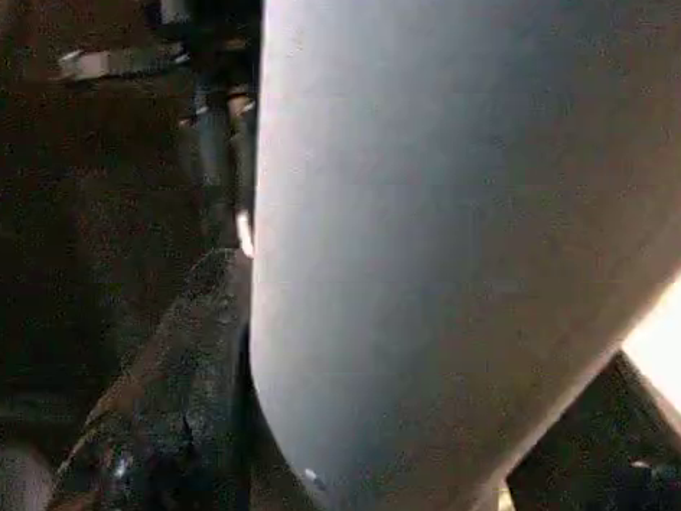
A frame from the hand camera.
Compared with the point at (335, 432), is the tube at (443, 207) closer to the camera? Yes
